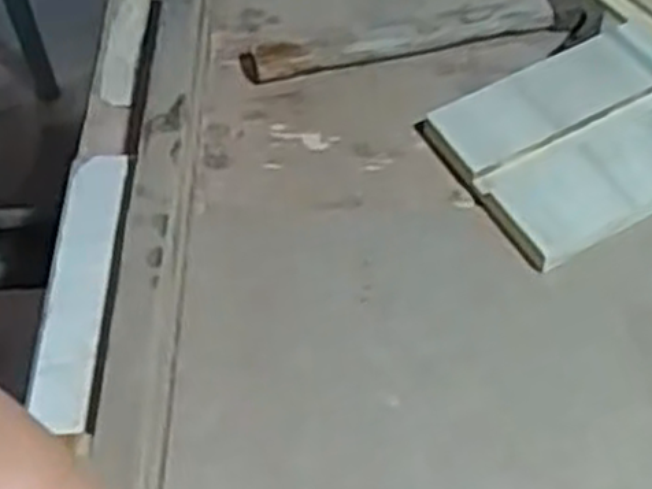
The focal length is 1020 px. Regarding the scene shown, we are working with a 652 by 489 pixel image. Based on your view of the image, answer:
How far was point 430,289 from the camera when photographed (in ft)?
2.06

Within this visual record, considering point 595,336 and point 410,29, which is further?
point 410,29

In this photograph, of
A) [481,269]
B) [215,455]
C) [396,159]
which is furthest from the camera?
[396,159]

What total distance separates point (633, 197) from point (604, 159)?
3.4cm

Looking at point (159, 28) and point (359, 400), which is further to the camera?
point (159, 28)

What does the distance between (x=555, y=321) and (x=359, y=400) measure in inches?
5.06

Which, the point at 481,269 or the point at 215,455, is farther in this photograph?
the point at 481,269

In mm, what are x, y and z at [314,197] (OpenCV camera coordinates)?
(-8, -31, 673)

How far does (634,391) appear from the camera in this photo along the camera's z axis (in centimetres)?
57.6

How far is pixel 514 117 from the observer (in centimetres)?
68.6

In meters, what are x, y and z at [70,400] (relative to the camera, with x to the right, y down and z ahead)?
(-0.137, 0.084, 0.561)

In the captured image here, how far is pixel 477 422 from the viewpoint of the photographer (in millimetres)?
573

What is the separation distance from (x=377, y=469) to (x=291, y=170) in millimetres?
229

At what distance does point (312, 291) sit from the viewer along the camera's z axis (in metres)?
0.63

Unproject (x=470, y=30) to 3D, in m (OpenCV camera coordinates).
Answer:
(0.110, -0.162, 0.764)

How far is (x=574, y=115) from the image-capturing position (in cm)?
69.0

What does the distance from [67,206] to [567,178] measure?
31.7 cm

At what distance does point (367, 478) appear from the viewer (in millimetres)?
555

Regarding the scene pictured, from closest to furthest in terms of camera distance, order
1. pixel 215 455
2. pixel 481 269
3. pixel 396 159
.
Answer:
pixel 215 455
pixel 481 269
pixel 396 159

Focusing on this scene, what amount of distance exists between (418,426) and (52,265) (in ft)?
0.76

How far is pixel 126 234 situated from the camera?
0.58 meters

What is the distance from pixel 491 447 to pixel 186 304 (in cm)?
20.3

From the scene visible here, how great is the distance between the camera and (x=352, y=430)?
57.3 cm
